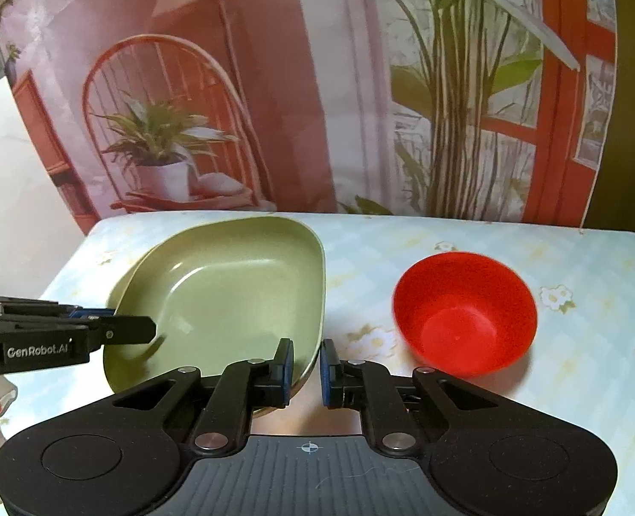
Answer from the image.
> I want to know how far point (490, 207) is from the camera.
0.398 m
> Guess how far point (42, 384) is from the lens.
0.268 m
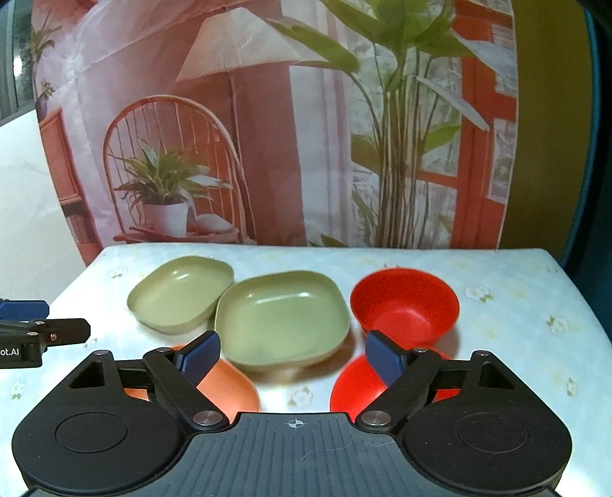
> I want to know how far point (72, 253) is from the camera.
0.921 m
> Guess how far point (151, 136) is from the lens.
0.522 m
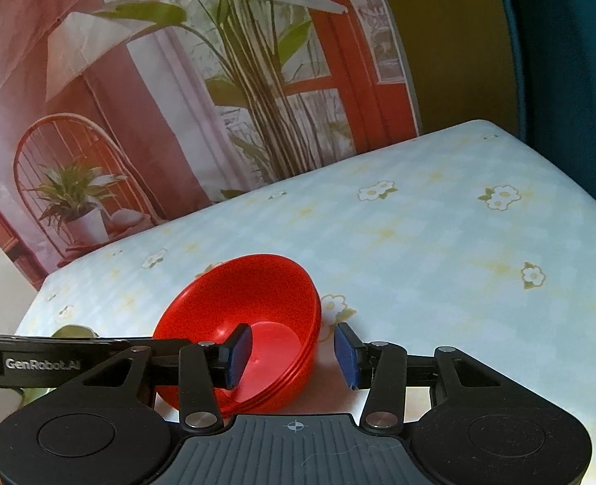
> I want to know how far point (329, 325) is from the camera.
0.220 m
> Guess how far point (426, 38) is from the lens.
0.361 m
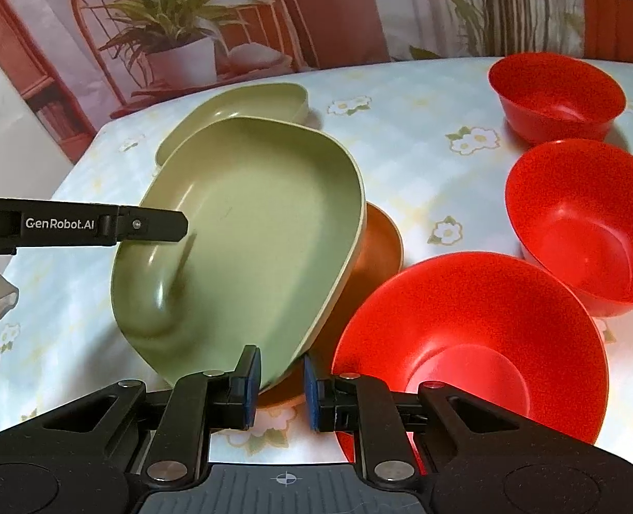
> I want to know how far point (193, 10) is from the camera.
0.485 m
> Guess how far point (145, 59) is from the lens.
0.578 m
